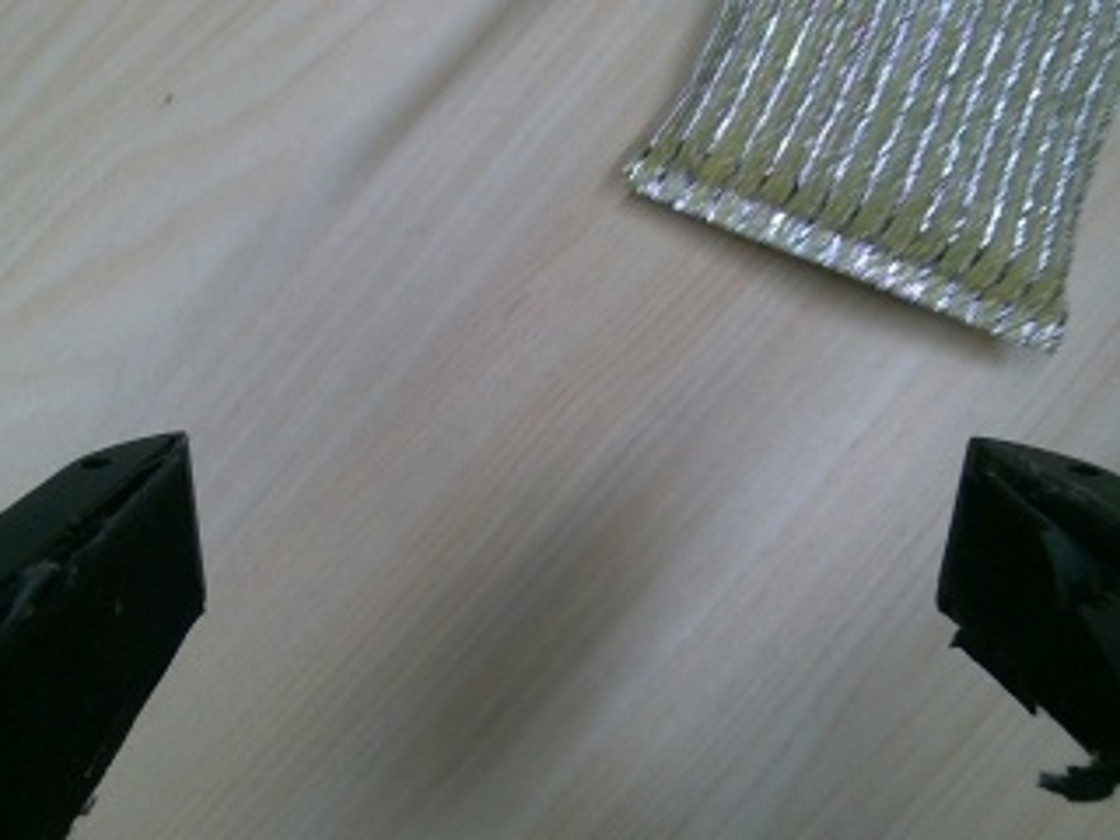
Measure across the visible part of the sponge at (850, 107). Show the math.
Physical size ≈ 9.0 cm
Edges: (699, 66), (1090, 174)
Size in the image = √((1090 − 699)² + (174 − 66)²) = 406 px
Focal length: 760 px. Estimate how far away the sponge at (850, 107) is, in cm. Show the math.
Depth = focal length × physical size / size in the image = 760 × 9.0 / 406 = 16.8 cm
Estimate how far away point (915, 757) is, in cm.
15.3
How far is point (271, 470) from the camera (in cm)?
15.8
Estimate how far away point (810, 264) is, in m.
0.17
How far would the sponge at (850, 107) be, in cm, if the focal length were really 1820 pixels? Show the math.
Depth = focal length × physical size / size in the image = 1820 × 9.0 / 406 = 40.3 cm
